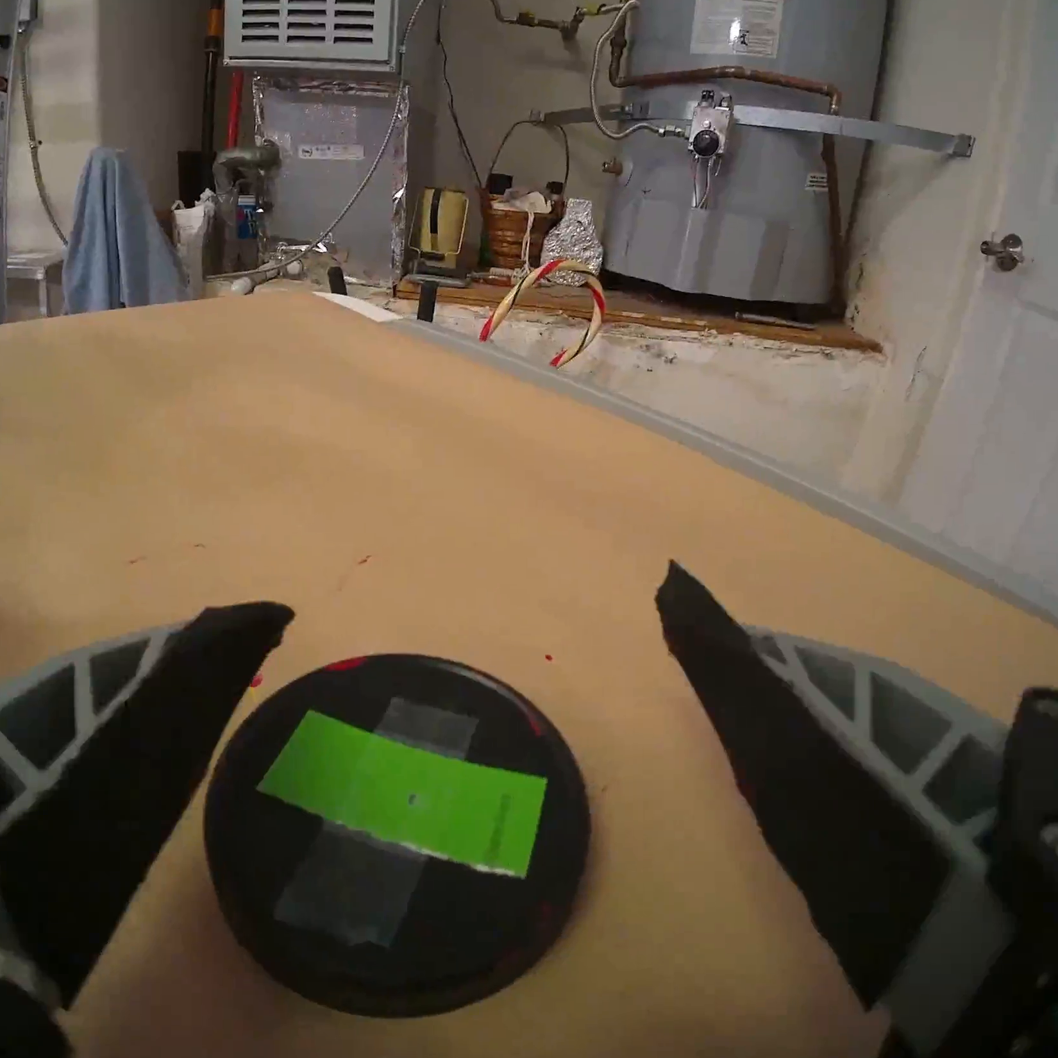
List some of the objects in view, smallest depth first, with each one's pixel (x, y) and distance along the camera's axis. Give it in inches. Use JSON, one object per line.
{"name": "black round lid", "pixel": [393, 835], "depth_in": 4.1}
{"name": "blue towel", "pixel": [118, 254], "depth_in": 42.0}
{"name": "brown wicker basket", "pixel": [505, 228], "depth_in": 61.8}

